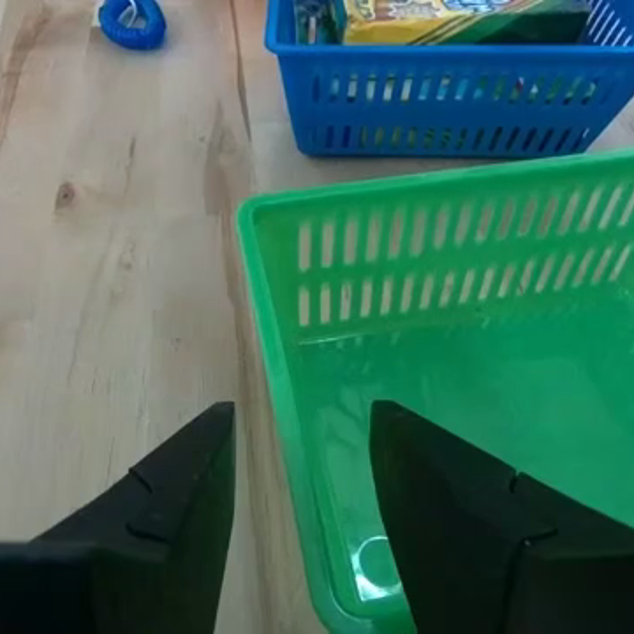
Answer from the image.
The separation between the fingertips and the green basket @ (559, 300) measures 13.4 centimeters.
